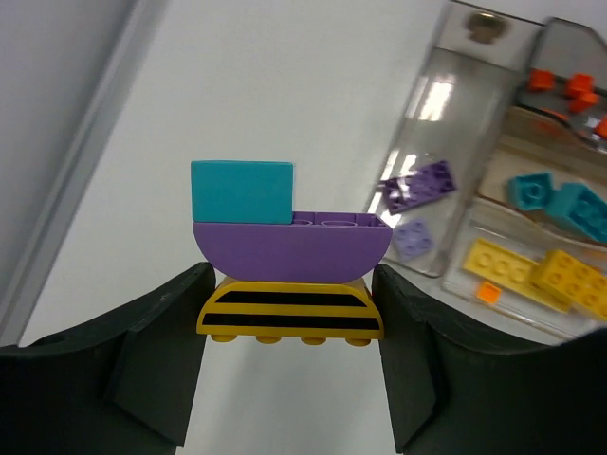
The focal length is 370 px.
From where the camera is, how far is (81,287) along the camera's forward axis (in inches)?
15.73

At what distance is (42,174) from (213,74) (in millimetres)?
223

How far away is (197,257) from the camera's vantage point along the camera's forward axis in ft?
1.26

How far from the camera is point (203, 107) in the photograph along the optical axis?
397mm

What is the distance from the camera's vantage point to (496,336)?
0.08 meters

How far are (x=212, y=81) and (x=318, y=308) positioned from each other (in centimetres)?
35.2

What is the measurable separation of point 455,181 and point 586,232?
11.4 centimetres

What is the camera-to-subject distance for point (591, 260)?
31.4 cm

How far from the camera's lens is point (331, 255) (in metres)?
0.12

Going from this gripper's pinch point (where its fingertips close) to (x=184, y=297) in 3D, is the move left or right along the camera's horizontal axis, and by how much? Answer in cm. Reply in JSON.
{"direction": "left", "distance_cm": 3.2}

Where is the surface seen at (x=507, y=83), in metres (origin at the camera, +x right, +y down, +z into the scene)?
(0.197, -0.145, 0.358)

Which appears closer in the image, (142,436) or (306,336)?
(142,436)

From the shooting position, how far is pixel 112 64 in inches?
16.81

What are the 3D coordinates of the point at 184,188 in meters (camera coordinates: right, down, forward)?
(-0.129, -0.047, 0.393)

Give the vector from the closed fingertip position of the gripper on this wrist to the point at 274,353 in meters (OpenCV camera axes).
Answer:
(-0.025, 0.103, 0.217)

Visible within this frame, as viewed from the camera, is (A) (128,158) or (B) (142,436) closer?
(B) (142,436)

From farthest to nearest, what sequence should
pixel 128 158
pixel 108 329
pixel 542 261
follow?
pixel 128 158 > pixel 542 261 > pixel 108 329

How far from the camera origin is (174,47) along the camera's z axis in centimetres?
40.8

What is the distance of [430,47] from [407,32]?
0.03 meters

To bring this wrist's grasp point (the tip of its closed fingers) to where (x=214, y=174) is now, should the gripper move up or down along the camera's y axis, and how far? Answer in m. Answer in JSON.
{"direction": "up", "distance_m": 0.034}

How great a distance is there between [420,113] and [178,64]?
265 millimetres

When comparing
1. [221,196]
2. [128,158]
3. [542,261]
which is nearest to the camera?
[221,196]

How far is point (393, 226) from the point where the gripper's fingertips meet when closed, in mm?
227

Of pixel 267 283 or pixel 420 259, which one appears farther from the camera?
pixel 420 259

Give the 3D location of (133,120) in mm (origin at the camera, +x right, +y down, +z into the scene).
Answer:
(-191, -124, 407)

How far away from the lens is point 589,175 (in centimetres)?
34.0

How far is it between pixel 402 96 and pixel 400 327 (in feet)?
1.05
